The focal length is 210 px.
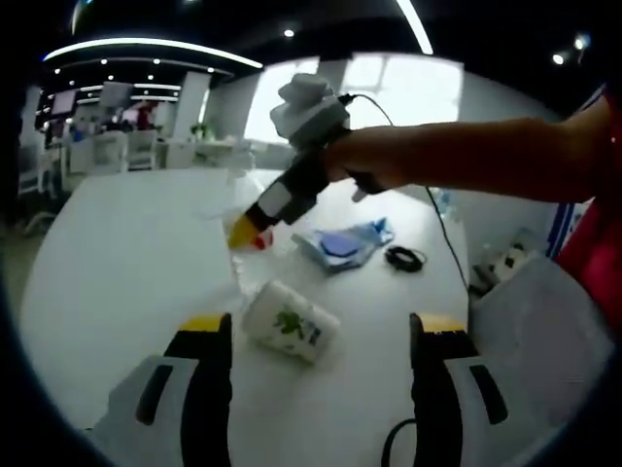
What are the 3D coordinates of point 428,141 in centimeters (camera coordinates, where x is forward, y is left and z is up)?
(13.8, -8.7, 6.9)

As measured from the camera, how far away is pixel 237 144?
2441mm

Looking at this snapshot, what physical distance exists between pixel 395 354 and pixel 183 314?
263 millimetres

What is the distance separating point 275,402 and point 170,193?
24.91 inches

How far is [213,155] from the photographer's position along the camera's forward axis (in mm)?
2828

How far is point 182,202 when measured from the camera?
47.7cm

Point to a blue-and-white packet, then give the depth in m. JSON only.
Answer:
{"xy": [345, 243], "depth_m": 0.460}

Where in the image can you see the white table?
(126, 253)

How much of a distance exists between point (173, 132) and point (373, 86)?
4.71 m

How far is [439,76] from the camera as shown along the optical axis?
1766mm

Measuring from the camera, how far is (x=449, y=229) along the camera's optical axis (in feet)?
3.39

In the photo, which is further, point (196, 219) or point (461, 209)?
point (461, 209)

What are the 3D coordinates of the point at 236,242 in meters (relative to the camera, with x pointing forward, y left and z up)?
(0.193, 0.082, -0.014)

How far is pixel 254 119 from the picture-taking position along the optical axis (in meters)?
3.89

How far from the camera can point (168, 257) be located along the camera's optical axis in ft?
0.88

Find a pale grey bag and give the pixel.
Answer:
(530,311)

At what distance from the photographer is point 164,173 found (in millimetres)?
700

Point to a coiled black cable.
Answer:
[404,258]

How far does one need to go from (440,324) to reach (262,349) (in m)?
0.18

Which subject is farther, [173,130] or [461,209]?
[173,130]

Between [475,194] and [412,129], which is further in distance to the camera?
[475,194]
